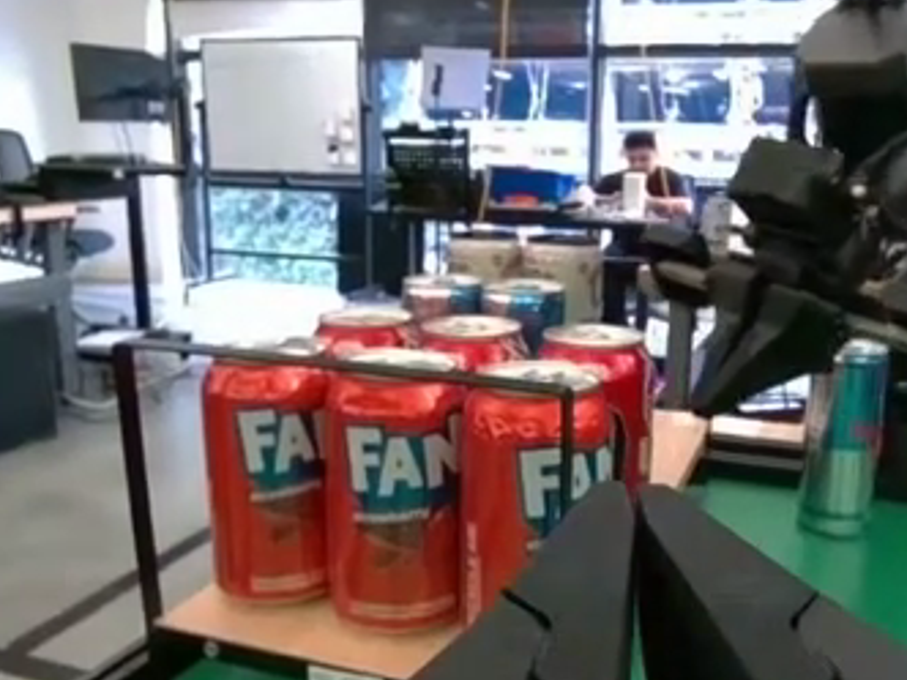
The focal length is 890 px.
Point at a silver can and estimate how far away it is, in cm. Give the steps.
Pixel: (845, 402)
Edge pixels: (803, 432), (879, 442)
Apparent span = sqrt((879 - 803)^2 + (442 - 432)^2) = 77 px
Physical span ≈ 5.3 cm
Depth = focal length * physical span / apparent span = 890 * 5.3 / 77 = 61.3 cm
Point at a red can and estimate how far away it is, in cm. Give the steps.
Pixel: (389, 411)
Edge pixels: (330, 488), (456, 491)
Apparent span = sqrt((456 - 330)^2 + (491 - 488)^2) = 126 px
Physical span ≈ 5.5 cm
Depth = focal length * physical span / apparent span = 890 * 5.5 / 126 = 38.8 cm
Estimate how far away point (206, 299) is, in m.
4.509
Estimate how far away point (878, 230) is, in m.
0.460
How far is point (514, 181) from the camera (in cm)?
414.1
